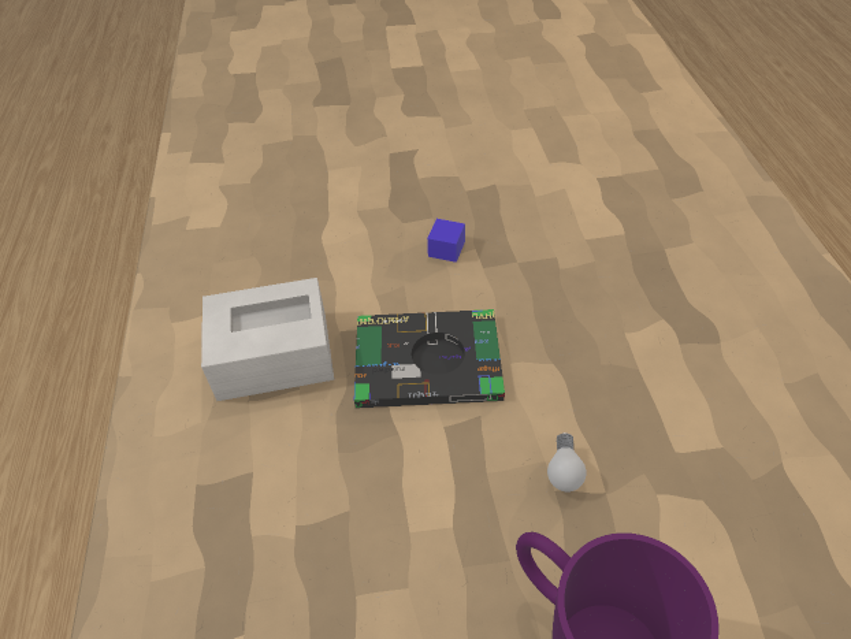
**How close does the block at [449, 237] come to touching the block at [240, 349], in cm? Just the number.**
12.7

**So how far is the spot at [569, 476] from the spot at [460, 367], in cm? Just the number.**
14.3

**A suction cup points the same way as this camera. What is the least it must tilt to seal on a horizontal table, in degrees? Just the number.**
41

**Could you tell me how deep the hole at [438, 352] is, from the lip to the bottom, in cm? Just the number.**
1.1

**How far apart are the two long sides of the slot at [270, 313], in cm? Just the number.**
3.0

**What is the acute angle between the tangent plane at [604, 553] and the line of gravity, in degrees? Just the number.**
2

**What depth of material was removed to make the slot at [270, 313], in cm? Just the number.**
1.0

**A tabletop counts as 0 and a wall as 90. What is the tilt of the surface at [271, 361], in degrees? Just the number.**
89

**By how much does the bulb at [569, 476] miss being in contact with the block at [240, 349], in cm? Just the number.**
20.5

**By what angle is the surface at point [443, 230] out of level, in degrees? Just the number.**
0

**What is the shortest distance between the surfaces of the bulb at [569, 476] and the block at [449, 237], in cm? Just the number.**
23.5

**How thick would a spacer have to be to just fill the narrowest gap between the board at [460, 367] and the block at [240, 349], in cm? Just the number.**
2.0

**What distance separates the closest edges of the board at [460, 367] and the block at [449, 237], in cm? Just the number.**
7.8

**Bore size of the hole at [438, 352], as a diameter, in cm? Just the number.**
4.9

